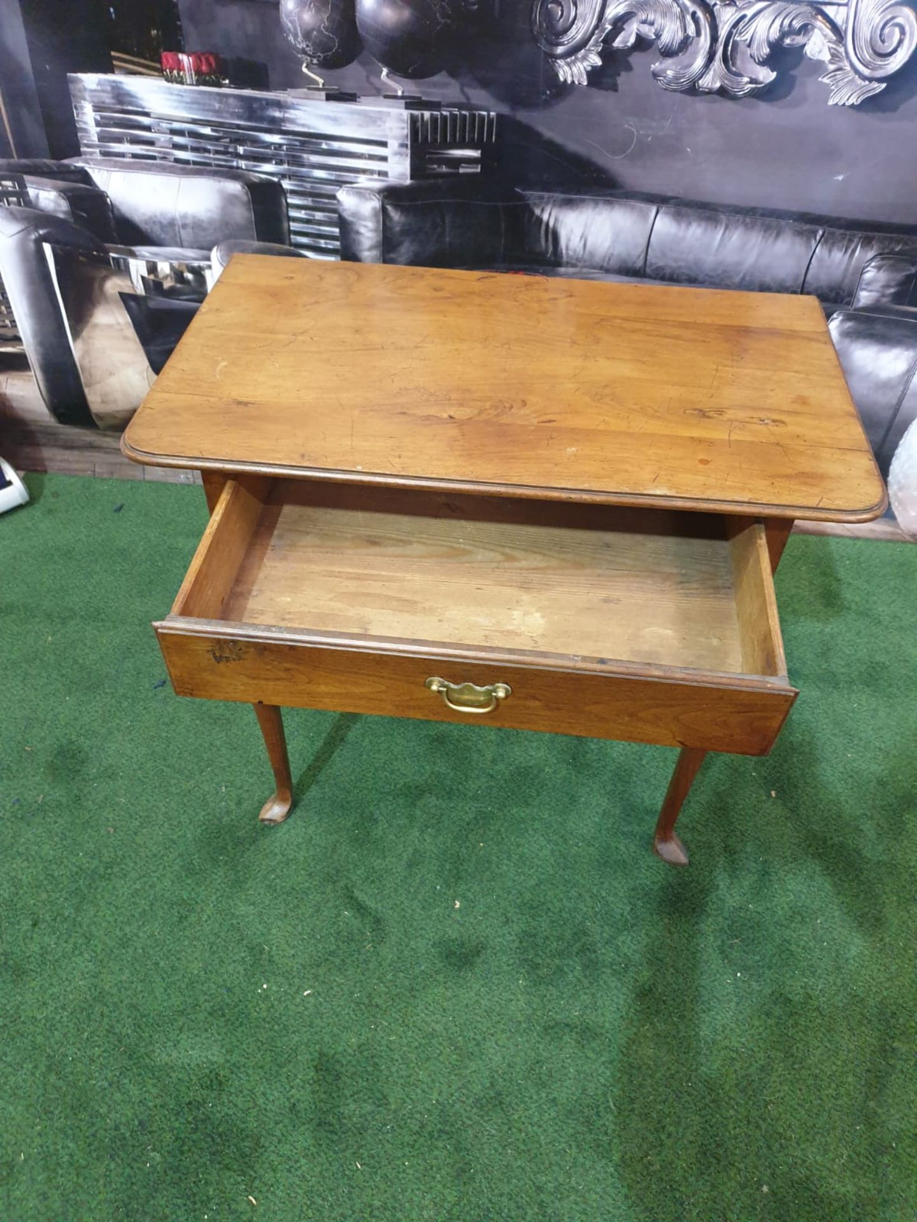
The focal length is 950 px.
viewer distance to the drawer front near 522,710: 937 millimetres
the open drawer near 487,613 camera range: 1067 millimetres
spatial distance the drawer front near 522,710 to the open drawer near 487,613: 164 millimetres
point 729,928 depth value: 1144 millimetres
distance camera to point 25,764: 1282 millimetres
